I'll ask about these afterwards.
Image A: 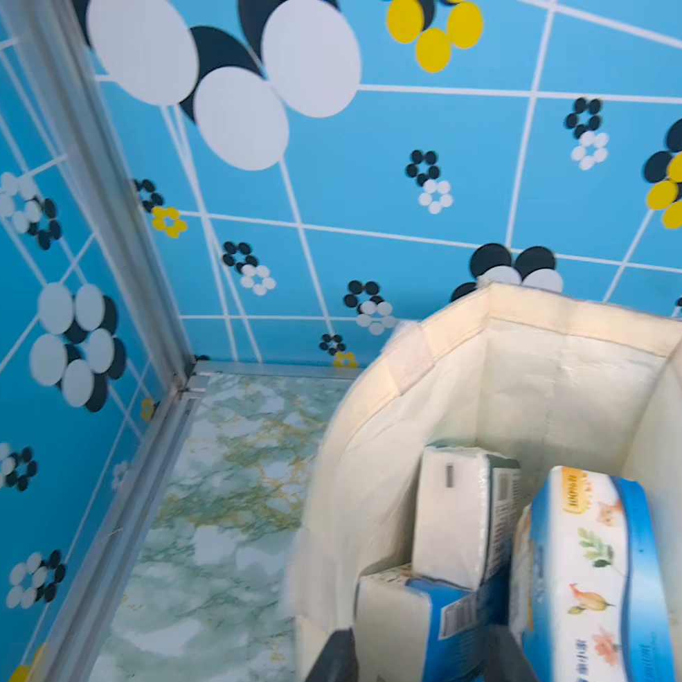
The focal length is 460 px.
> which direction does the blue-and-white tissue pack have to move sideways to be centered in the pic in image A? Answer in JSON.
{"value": "left"}
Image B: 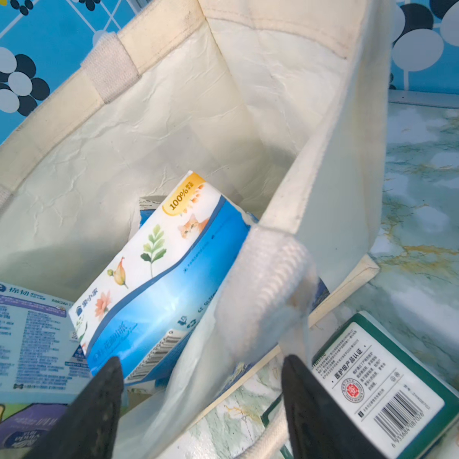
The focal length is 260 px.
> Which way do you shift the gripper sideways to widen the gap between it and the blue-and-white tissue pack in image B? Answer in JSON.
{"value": "right"}
